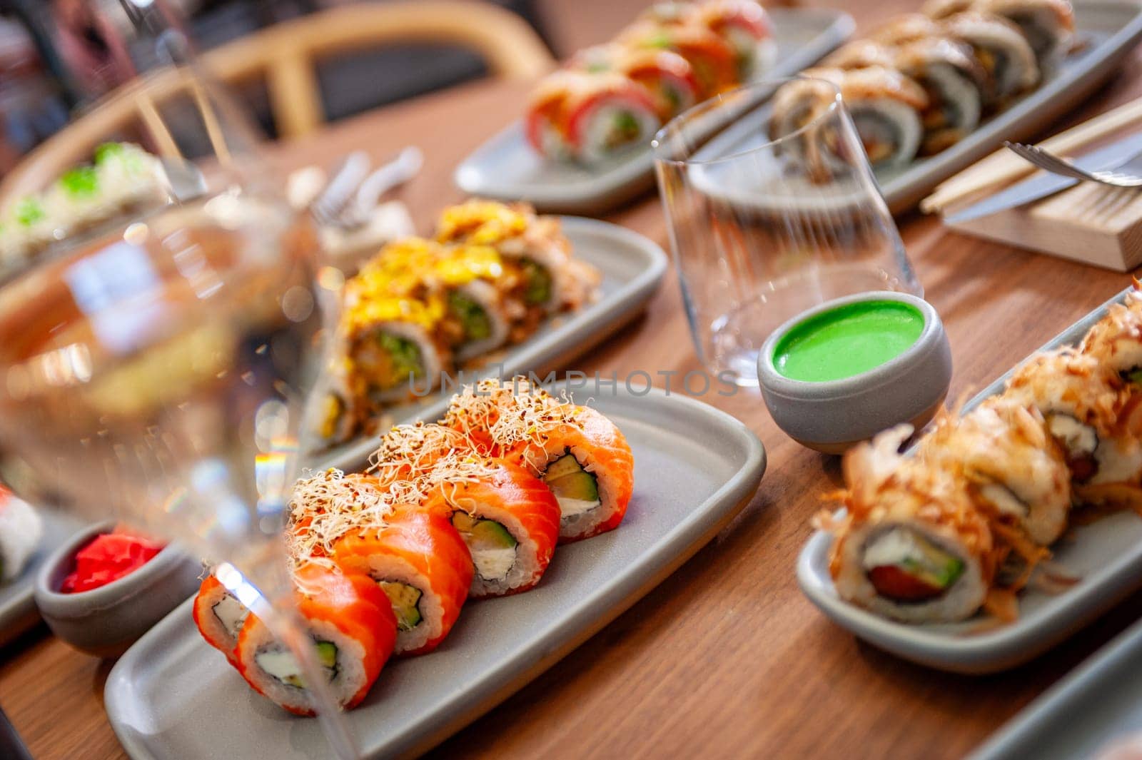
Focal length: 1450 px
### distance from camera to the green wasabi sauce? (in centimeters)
50.9 centimeters.

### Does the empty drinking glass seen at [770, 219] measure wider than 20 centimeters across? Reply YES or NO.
NO.

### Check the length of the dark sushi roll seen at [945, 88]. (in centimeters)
4.9 centimeters.

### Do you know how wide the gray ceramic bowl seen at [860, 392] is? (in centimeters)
6.3 centimeters.

